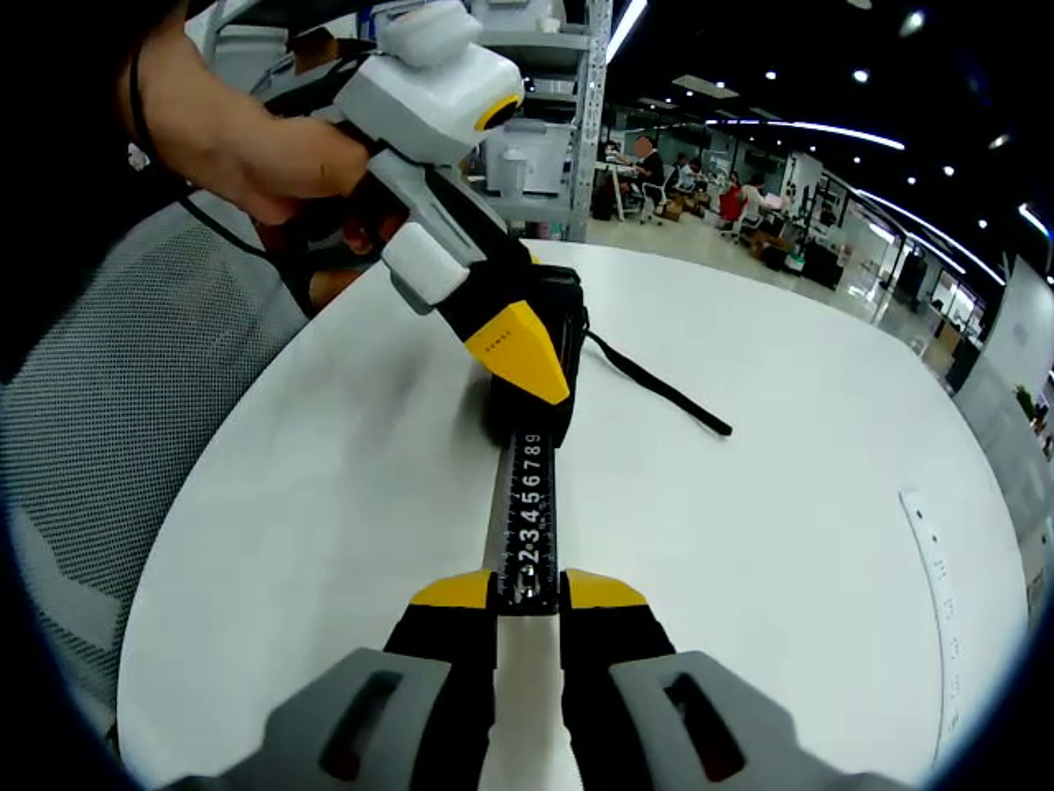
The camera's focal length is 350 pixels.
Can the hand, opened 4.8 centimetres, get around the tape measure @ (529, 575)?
yes
